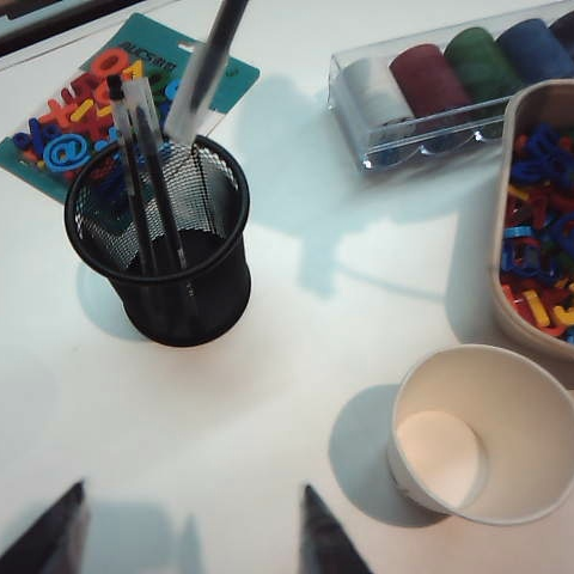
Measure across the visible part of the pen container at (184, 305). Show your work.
Actual span ≈ 8.0 cm
Edge pixels: (72, 244), (242, 240)
Span in the image = √((242 − 72)² + (244 − 240)²) = 170 px
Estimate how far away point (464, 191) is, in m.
0.371
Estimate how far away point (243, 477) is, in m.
0.299
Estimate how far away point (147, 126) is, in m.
0.273
